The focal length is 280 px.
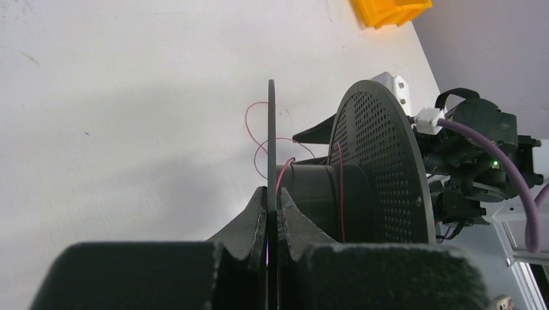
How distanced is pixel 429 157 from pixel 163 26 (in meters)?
0.438

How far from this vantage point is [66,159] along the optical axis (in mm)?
361

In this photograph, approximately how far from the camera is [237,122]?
0.476 m

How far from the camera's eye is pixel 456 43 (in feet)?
2.318

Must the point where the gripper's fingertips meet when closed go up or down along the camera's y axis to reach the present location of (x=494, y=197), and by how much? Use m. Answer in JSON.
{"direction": "down", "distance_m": 0.029}

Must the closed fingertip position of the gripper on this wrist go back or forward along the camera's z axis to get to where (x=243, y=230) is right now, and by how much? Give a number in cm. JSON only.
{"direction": "back", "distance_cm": 6.4}

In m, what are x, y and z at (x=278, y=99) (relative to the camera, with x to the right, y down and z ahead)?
(0.001, -0.108, 0.520)

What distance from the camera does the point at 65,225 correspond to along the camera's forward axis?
0.349 m

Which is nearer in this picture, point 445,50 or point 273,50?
point 273,50

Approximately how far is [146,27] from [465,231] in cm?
81.9

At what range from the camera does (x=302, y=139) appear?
41.0cm

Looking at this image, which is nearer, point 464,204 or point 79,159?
point 79,159

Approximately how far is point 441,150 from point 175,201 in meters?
0.356

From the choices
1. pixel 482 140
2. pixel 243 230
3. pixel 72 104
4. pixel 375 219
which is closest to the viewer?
pixel 243 230

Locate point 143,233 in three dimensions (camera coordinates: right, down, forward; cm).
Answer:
(-18.6, 10.4, 38.5)

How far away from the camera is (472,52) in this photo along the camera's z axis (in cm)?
68.6

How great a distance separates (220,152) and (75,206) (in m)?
0.206

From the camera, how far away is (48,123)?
0.361 m

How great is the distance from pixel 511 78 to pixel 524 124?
112 millimetres

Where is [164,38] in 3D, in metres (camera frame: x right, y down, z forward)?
(-0.182, -0.192, 0.448)

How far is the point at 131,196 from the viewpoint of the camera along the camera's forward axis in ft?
1.270

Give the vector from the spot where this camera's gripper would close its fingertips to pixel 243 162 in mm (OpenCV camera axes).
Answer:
(-56, -11, 318)

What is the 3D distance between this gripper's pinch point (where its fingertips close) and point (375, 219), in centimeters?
6.5

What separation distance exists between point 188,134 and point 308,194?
0.300 m

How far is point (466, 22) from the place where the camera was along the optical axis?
675mm

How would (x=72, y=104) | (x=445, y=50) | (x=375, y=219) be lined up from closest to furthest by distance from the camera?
(x=375, y=219) < (x=72, y=104) < (x=445, y=50)

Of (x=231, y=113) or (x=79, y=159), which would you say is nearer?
(x=79, y=159)
